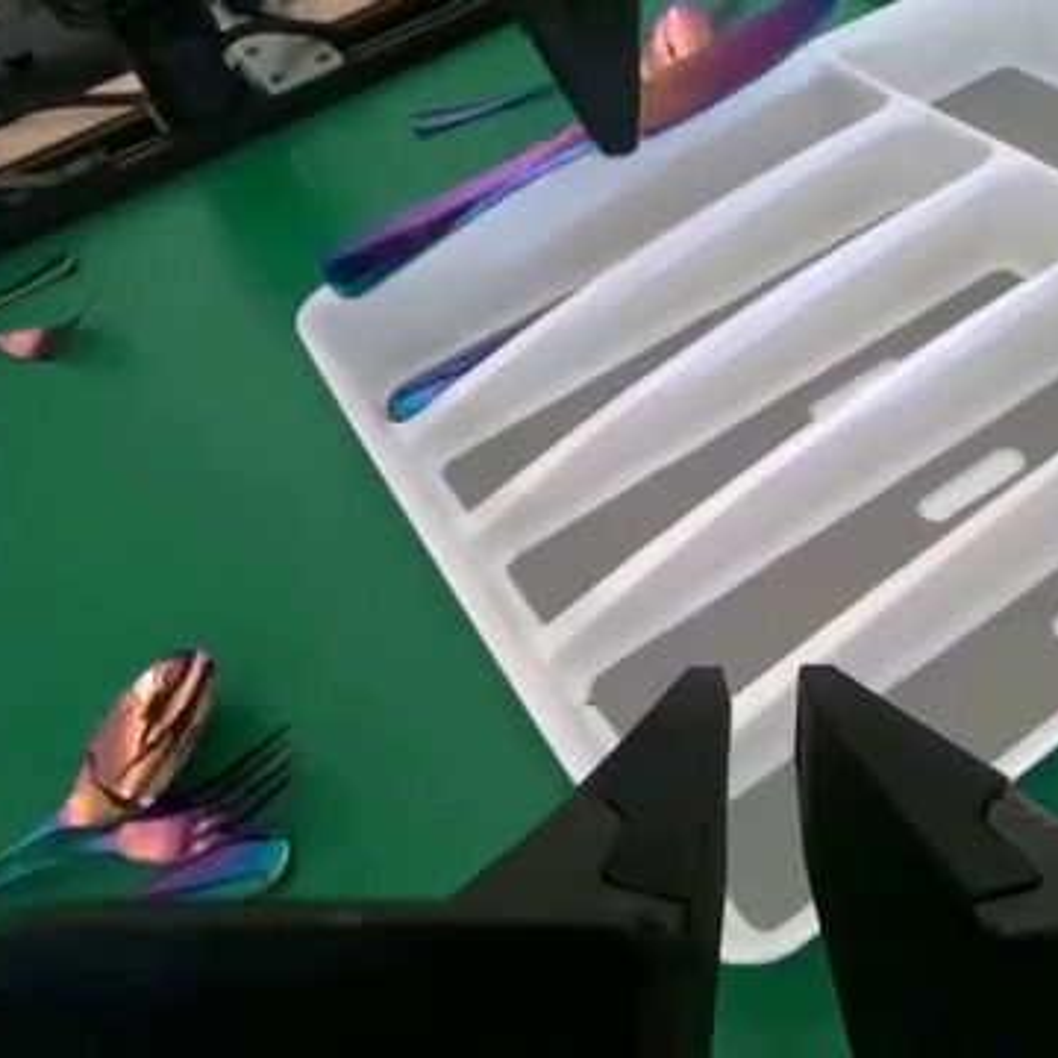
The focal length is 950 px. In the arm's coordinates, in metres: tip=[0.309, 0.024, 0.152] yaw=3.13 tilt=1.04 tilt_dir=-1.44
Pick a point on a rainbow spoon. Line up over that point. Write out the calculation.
Rainbow spoon: at (747, 48)
Going straight down, the gripper lands at: (864, 1005)
Offset right in the image ≈ -0.003 m
Offset up in the image ≈ 0.392 m
Image right, in the arm's axes = (cos(yaw), sin(yaw)) = (cos(3.13), sin(3.13)) = (-1.000, 0.012)
Image up, in the arm's axes = (-sin(yaw), cos(yaw)) = (-0.012, -1.000)
Move = offset right · image right + offset up · image up = -0.003 · (-1.000, 0.012) + 0.392 · (-0.012, -1.000) = (-0.002, -0.392) m
Goal = tip + move = (0.309, 0.024) + (-0.002, -0.392) = (0.307, -0.368) m
Distance to move = √((-0.002)² + (-0.392)²) = 0.392 m
Lined up already (within 0.02 m)? 0.392 ≥ 0.02, so no
